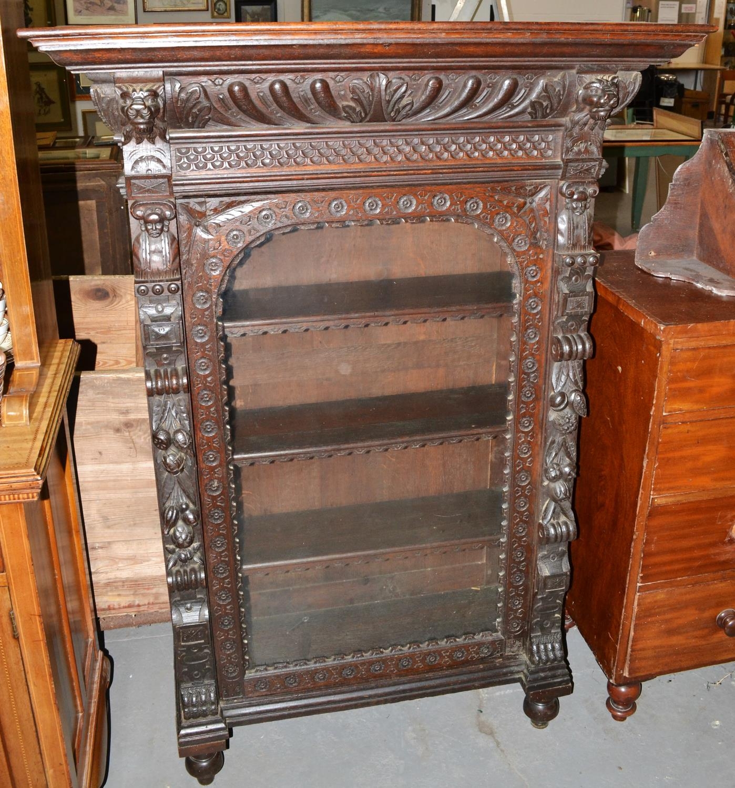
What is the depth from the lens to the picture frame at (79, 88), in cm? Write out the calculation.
Opposite edges: (81, 73), (81, 100)
Physical span across the line of sight ~ 18.9 cm
Span in pixels = 100 - 73 = 27 px
Focal length ~ 820 px
Depth = focal length * physical span / span in pixels = 820 * 18.9 / 27 = 574.0 cm
